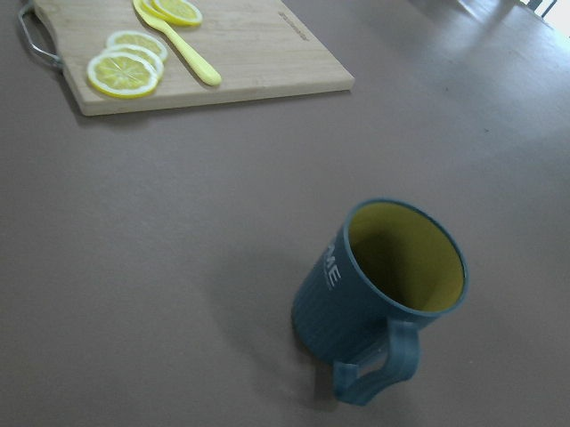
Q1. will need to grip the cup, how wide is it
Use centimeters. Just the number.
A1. 8

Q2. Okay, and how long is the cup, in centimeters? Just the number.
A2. 12

